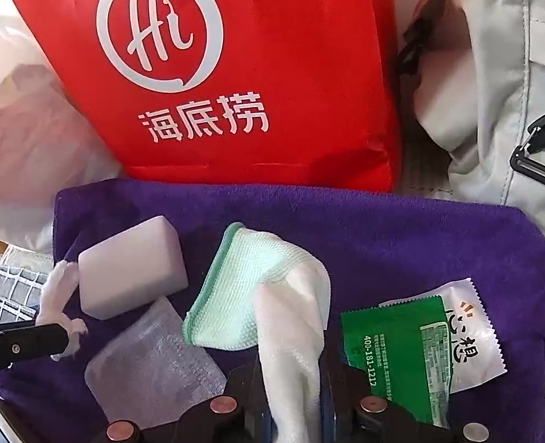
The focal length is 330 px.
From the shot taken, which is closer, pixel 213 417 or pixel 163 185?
pixel 213 417

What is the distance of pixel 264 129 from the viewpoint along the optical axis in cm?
19.3

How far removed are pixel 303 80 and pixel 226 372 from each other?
0.540ft

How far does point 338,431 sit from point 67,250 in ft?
0.898

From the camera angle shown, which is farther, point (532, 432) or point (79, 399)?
point (79, 399)

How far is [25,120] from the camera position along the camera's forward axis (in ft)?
0.745

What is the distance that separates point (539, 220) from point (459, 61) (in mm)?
104

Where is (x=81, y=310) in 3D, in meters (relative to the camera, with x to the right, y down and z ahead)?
(-0.141, 0.061, 0.209)

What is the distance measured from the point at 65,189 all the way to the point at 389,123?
0.265 meters

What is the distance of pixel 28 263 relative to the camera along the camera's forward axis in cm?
31.8

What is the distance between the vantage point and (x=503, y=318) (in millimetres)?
134

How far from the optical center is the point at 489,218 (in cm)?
16.1

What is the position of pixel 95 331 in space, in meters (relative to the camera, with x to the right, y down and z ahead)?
(-0.136, 0.079, 0.217)

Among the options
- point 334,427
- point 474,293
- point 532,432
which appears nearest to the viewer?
point 334,427

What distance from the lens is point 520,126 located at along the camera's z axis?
0.138 meters

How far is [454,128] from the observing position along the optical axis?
17.0 cm

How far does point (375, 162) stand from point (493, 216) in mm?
78

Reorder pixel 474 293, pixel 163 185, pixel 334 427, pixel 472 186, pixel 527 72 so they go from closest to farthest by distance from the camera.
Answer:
pixel 334 427 < pixel 527 72 < pixel 474 293 < pixel 472 186 < pixel 163 185

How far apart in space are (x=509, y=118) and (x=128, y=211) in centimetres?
28.3

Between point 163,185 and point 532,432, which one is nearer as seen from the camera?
point 532,432

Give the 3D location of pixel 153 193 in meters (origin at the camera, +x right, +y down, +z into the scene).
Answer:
(-0.097, -0.024, 0.259)

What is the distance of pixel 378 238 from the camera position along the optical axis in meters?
0.194

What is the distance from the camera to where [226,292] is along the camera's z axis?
0.148m
